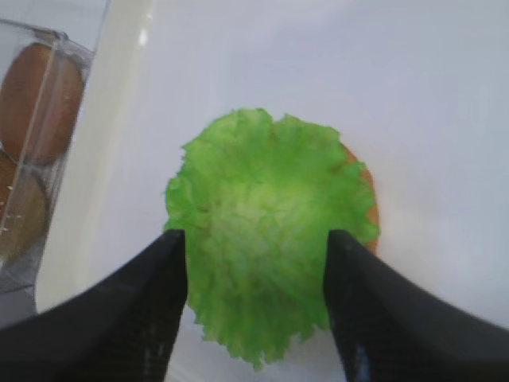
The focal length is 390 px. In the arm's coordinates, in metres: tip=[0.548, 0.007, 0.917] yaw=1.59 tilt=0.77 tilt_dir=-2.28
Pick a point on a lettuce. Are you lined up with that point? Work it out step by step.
Lettuce: at (266, 231)
Where the gripper would land, going straight down: (306, 251)
Error right in the picture ≈ -0.015 m
Error up in the picture ≈ 0.007 m
Picture right, in the arm's axes = (cos(yaw), sin(yaw)) = (cos(1.59), sin(1.59)) = (-0.019, 1.000)
Picture up, in the arm's axes = (-sin(yaw), cos(yaw)) = (-1.000, -0.019)
Move = error right × picture right + error up × picture up = -0.015 × (-0.019, 1.000) + 0.007 × (-1.000, -0.019) = (-0.007, -0.015) m
Goal = tip + move = (0.548, 0.007) + (-0.007, -0.015) = (0.541, -0.008) m
Distance to move = √((-0.007)² + (-0.015)²) = 0.017 m
Lined up (within 0.02 m)? 0.017 < 0.02, so yes
